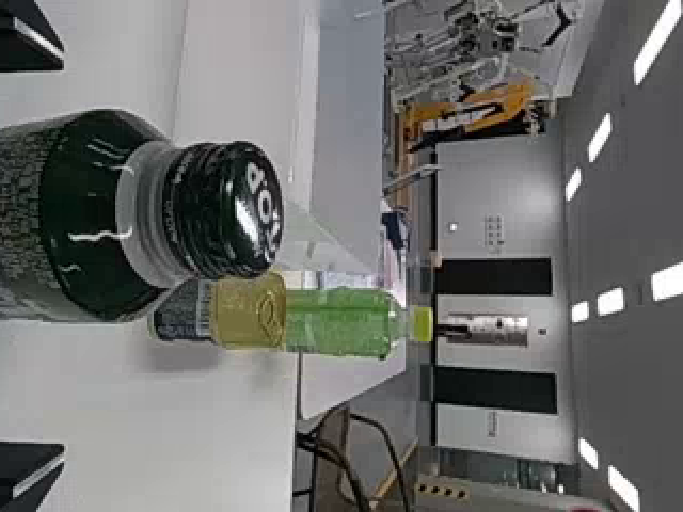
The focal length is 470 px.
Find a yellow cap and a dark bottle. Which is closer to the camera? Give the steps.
Yellow cap: pixel (423, 314), depth ≈ 39.2 cm
Dark bottle: pixel (71, 214), depth ≈ 11.5 cm
Depths: 11.5 < 39.2
Closer to the camera: dark bottle
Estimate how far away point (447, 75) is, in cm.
462.3
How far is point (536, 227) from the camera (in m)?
6.922
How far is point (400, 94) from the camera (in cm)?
504.3
